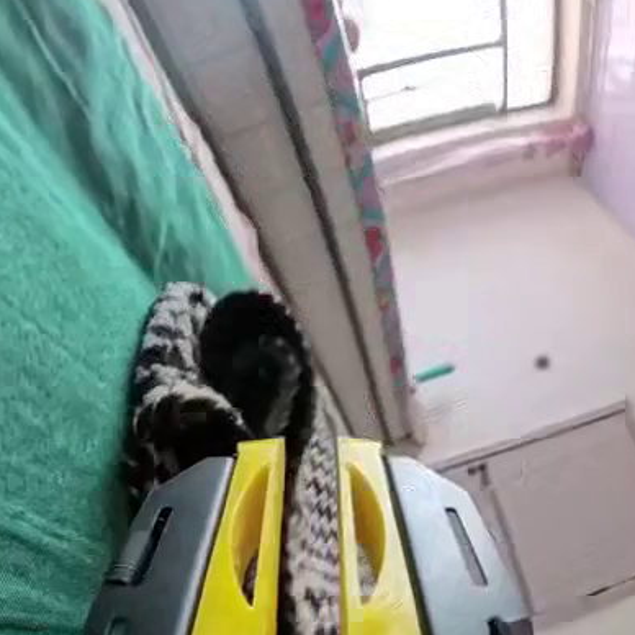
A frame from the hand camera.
1. i need the depth for the point at (509, 283)
~3.16 m
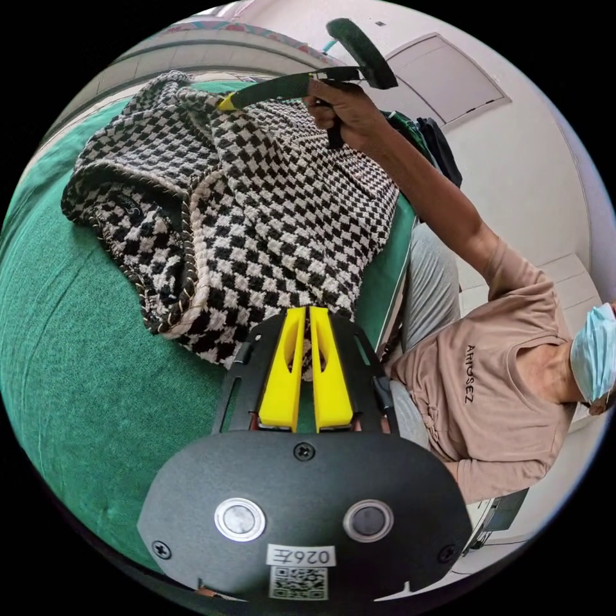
2. i need the depth for the point at (332, 402)
~0.07 m
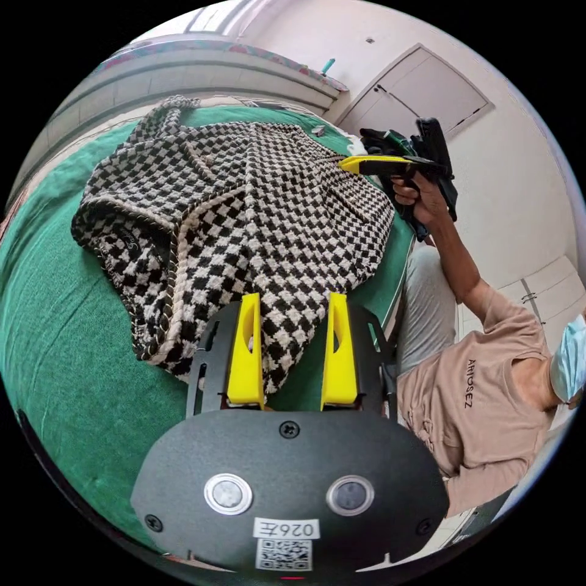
3. i need the depth for the point at (281, 152)
~0.27 m
